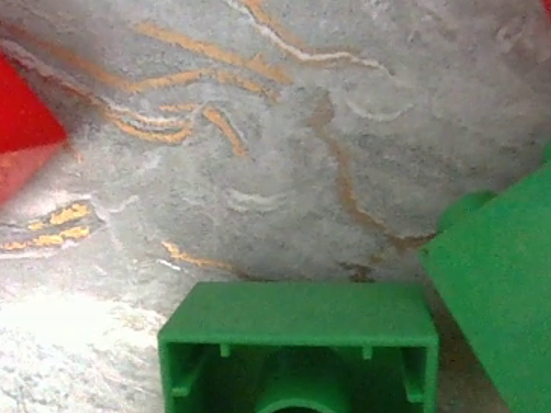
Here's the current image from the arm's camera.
Input: depth of the spot at pixel (2,96)
Round it.
Output: I'd estimate 8 centimeters.
Input: The green brick seen at (300,391) from the spot at pixel (144,194), distance? Round it.
Output: Just about 4 centimeters.
Input: How far back from the lens is the green brick seen at (300,391)? Round it.
Output: About 7 centimeters.
